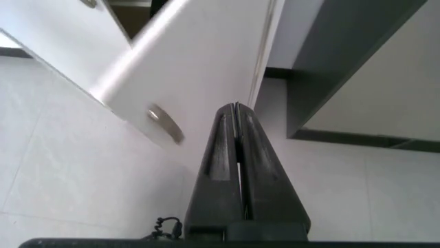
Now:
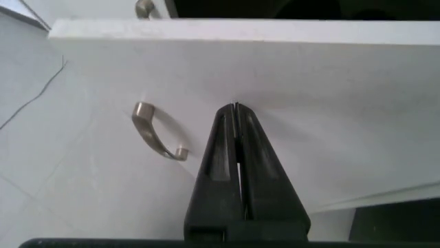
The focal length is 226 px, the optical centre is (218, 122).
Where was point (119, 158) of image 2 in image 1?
[80, 145]
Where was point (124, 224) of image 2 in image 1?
[105, 198]
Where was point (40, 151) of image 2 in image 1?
out of view
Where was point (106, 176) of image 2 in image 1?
[73, 165]
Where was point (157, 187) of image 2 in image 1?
[125, 157]
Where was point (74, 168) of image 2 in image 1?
[37, 169]
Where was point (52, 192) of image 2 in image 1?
[22, 198]
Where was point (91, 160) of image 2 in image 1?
[52, 157]
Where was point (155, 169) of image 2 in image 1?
[118, 142]
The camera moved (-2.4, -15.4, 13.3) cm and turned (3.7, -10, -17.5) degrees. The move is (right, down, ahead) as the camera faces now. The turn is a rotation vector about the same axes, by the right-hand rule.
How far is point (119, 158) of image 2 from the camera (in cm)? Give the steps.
Same point in image 1: (80, 145)
Lens distortion: small
Corrected for the turn = (80, 145) rotated by (-3.7, 10, 17.5) degrees = (126, 124)
Disparity in y = 124 - 158 = -34 px
Pixels from centre = 124 - 122 = 2 px
Depth = (focal length * move down - pixels from centre * move ahead) / disparity = (226 * (-15.4) - 2 * 13.3) / (-34) = (-3480.4 - 26.6) / (-34) = -3507 / (-34) = 103.1 cm
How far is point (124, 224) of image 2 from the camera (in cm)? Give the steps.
Same point in image 1: (105, 198)
Lens distortion: small
Corrected for the turn = (105, 198) rotated by (-3.7, 10, 17.5) degrees = (130, 178)
Disparity in y = 178 - 224 = -46 px
Pixels from centre = 178 - 122 = 56 px
Depth = (focal length * move down - pixels from centre * move ahead) / disparity = (226 * (-15.4) - 56 * 13.3) / (-46) = (-3480.4 - 744.8) / (-46) = -4225.2 / (-46) = 91.9 cm
